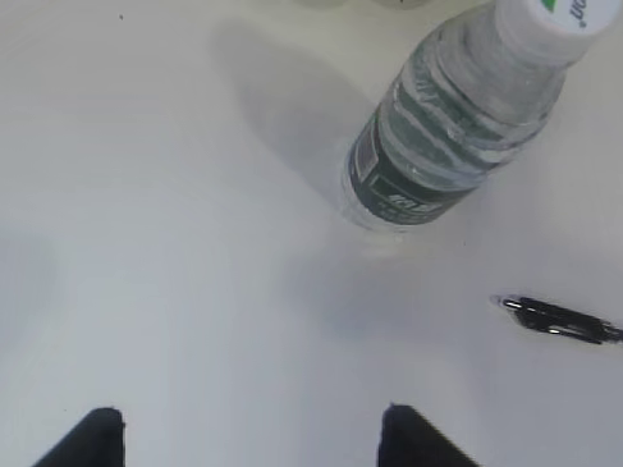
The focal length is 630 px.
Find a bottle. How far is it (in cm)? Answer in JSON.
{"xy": [477, 88], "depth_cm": 21.6}
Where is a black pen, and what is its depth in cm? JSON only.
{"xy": [540, 316], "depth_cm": 34.0}
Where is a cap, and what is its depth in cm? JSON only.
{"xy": [552, 32], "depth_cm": 18.1}
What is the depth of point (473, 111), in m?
0.223
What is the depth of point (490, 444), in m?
0.329
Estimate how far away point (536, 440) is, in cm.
33.2
